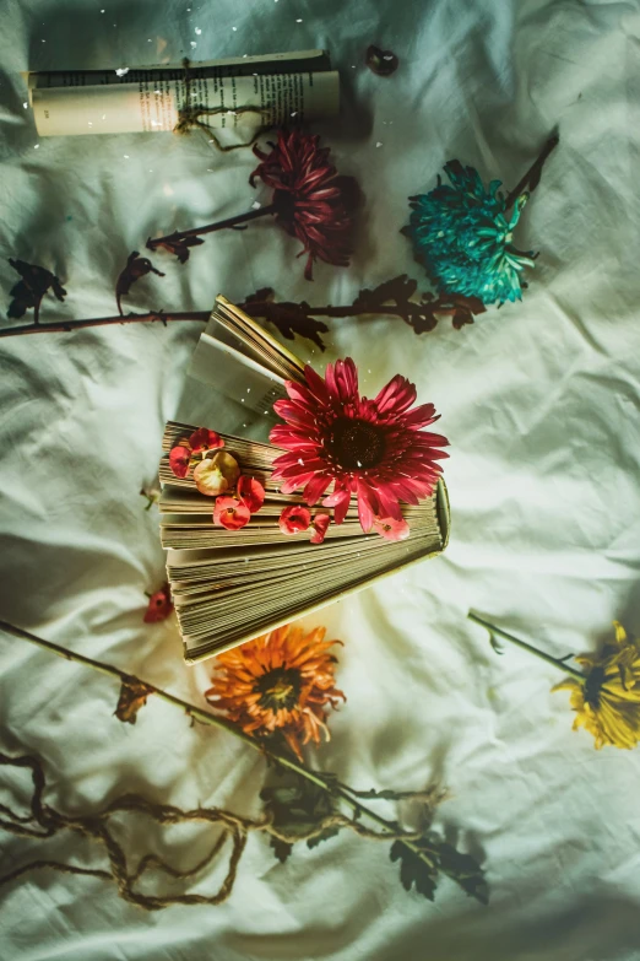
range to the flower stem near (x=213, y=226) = 53.2 centimetres
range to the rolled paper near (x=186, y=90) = 52.5 centimetres
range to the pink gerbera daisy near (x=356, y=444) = 44.8 centimetres
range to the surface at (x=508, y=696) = 53.5 centimetres
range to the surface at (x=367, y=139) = 53.5 centimetres
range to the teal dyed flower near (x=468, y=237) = 50.7 centimetres
